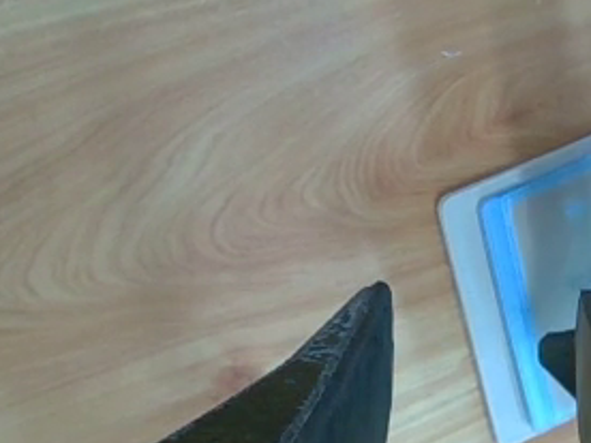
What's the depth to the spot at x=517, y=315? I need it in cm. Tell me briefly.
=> Looking through the camera, the spot at x=517, y=315 is about 32.9 cm away.
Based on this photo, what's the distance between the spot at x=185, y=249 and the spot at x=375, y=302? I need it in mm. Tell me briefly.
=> A string stretched from the spot at x=185, y=249 to the spot at x=375, y=302 would measure 162 mm.
